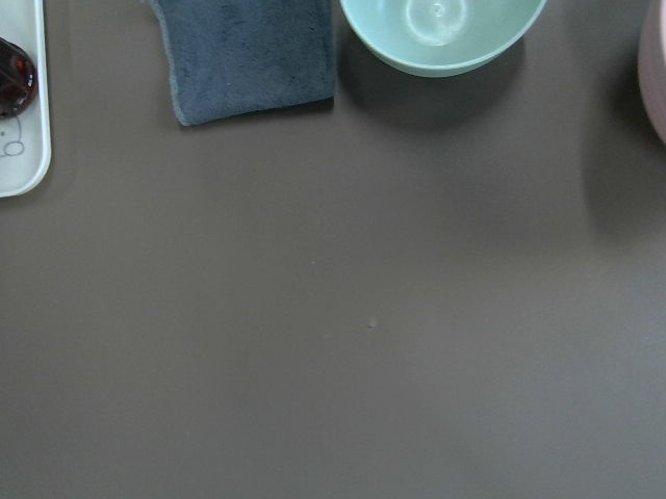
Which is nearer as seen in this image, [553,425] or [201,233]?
[553,425]

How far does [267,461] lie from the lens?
35.7 cm

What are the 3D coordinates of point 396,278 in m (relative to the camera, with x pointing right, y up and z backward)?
(0.046, -0.022, -0.350)

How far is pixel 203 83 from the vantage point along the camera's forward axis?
36.8cm

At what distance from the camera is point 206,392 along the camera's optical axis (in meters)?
0.366

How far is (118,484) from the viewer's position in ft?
1.223

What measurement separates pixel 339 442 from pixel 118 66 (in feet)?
1.126

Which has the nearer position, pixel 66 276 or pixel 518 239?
pixel 518 239

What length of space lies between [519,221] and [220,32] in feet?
0.875

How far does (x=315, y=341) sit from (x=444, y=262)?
0.111 m

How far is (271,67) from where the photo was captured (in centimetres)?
36.3

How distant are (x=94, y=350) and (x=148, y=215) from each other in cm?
11.6

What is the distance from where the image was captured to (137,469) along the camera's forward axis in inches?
14.61

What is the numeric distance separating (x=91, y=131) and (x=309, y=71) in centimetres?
18.7

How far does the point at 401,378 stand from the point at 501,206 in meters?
0.142

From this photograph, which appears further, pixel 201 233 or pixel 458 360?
pixel 201 233

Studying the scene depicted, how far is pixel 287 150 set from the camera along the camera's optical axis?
0.366 meters

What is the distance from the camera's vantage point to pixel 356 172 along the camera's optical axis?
35.8 centimetres

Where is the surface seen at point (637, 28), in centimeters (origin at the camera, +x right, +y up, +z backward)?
(21.1, 15.3, -33.4)

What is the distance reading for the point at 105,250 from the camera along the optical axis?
0.384 m

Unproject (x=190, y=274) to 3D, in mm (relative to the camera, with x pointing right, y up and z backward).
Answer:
(-111, -21, -373)
